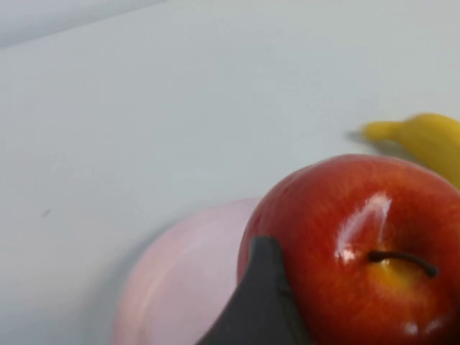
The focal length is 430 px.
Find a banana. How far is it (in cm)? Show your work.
Location: (428, 134)
Edge pixels: (413, 154), (435, 113)
Size in the image = √((435 - 413)² + (154 - 113)²) = 47 px
Physical size ≈ 3.4 cm
Distance from the camera = focal length × physical size / size in the image = 430 × 3.4 / 47 = 31.1 cm
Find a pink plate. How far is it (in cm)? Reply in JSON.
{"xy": [181, 284], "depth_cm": 29.4}
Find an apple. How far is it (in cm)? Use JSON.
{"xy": [364, 226], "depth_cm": 9.9}
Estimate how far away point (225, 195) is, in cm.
33.8
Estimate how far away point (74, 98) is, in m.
0.423
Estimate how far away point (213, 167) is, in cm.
35.6
